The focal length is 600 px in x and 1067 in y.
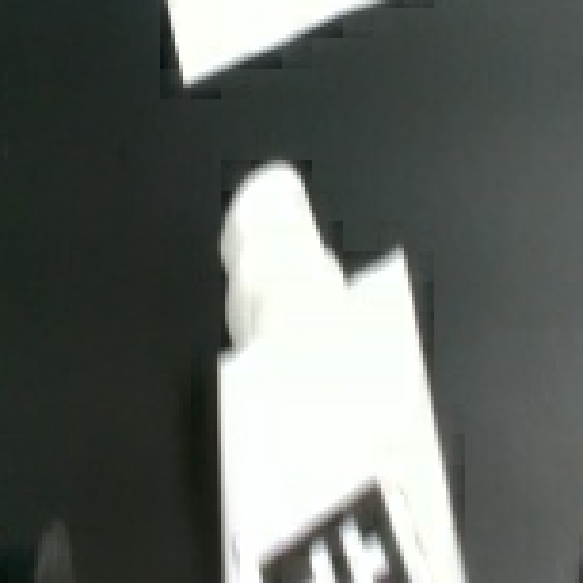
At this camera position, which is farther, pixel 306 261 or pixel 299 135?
pixel 299 135

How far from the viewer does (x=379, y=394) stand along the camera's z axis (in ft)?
0.312

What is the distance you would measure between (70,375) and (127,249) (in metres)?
0.024

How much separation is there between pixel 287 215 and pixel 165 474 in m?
0.043

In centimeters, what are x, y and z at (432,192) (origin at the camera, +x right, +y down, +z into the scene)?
(3.7, -1.5, 15.9)

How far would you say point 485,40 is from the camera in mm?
180

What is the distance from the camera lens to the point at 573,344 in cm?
14.1

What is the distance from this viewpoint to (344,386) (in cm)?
9.6

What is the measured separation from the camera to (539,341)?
0.141 metres

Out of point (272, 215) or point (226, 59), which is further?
point (226, 59)

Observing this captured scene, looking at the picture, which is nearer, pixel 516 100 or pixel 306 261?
pixel 306 261

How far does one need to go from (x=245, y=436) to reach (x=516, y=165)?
0.334 ft

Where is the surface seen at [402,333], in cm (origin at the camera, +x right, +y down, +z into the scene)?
(1.8, 0.4, 9.9)

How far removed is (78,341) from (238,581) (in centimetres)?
7.6

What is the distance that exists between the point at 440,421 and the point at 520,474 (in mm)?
17

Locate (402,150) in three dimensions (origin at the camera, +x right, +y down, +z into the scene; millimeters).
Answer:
(30, -22, 165)

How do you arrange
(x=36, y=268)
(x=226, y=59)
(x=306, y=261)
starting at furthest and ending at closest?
(x=226, y=59)
(x=36, y=268)
(x=306, y=261)

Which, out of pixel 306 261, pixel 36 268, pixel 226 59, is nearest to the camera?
pixel 306 261

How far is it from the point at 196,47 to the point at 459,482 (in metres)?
0.106

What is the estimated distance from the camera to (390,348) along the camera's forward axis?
3.87 inches

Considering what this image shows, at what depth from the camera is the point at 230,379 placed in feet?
0.315

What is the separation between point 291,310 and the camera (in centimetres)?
10.5

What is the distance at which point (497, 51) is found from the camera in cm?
17.9
